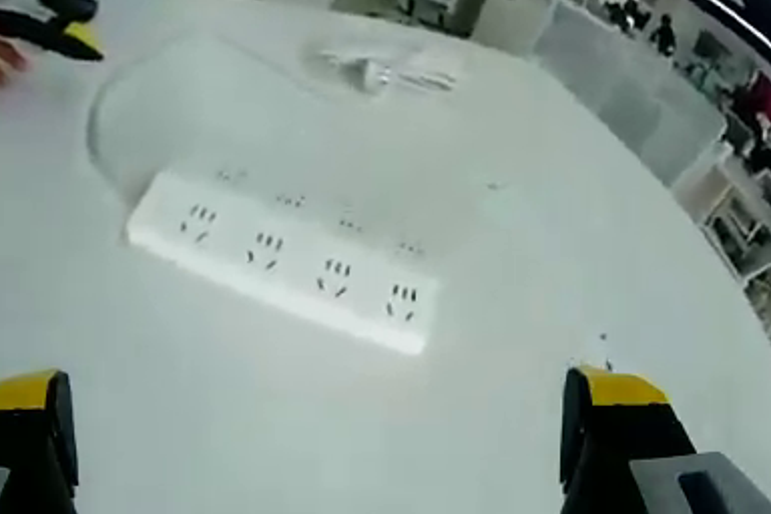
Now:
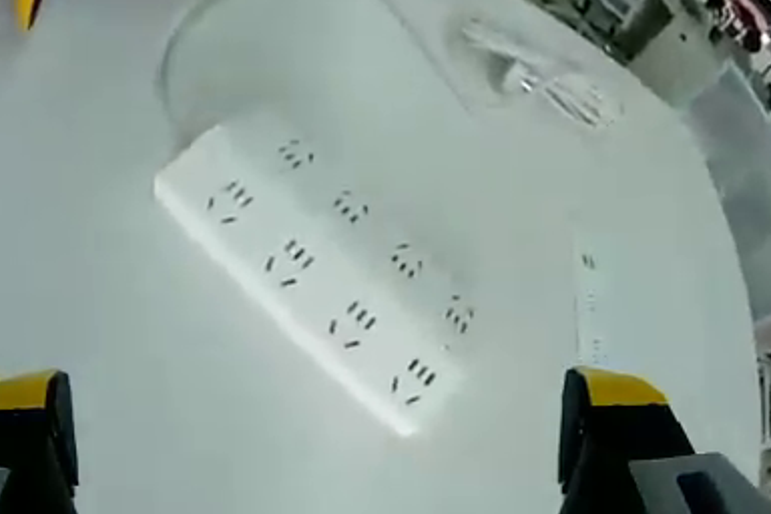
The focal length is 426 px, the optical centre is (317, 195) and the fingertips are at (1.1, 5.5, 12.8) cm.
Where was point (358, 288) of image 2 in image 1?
[326, 248]
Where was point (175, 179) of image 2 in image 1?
[146, 219]
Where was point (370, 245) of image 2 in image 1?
[320, 218]
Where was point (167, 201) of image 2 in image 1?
[144, 238]
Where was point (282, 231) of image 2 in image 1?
[249, 230]
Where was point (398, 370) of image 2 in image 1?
[387, 297]
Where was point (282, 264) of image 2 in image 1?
[259, 253]
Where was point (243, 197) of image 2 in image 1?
[208, 215]
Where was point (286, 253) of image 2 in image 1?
[259, 244]
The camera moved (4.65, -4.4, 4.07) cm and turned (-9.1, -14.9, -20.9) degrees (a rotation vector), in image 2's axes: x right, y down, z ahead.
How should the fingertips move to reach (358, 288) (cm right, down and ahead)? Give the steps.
Match in image 1: (326, 248)
Lens distortion: small
Corrected for the turn = (326, 248) rotated by (9.1, 14.9, 20.9) degrees = (429, 202)
Parallax in y = 202 - 288 = -86 px
Pixels from centre = 202 - 195 = 7 px
Depth = (focal length · move down - pixels from centre · move ahead) / parallax = (426 · (-4.4) - 7 · 4.07) / (-86) = (-1874.4 - 28.49) / (-86) = -1902.89 / (-86) = 22.1 cm
Right of the camera = (x - centre x) · depth / focal length = (358 - 317) · 22.1 / 426 = 2.1 cm
Down from the camera = (y - centre y) · depth / focal length = (288 - 195) · 22.1 / 426 = 4.8 cm
Offset = (right, down, depth) - fingertips = (2.1, 4.8, 22.1) - (1.1, 5.5, 12.8) = (1.0, -0.7, 9.3) cm
Between the fingers? no
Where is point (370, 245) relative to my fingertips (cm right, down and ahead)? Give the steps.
Match in image 1: (320, 218)
Lens distortion: small
Corrected for the turn = (320, 218) rotated by (9.1, 14.9, 20.9) degrees = (435, 171)
Parallax in y = 171 - 245 = -74 px
Pixels from centre = 171 - 195 = -24 px
Depth = (focal length · move down - pixels from centre · move ahead) / parallax = (426 · (-4.4) - (-24) · 4.07) / (-74) = (-1874.4 - (-97.68)) / (-74) = -1776.72 / (-74) = 24.0 cm
Right of the camera = (x - centre x) · depth / focal length = (370 - 317) · 24.0 / 426 = 3.0 cm
Down from the camera = (y - centre y) · depth / focal length = (245 - 195) · 24.0 / 426 = 2.8 cm
Offset = (right, down, depth) - fingertips = (3.0, 2.8, 24.0) - (1.1, 5.5, 12.8) = (1.9, -2.7, 11.2) cm
Between the fingers? no
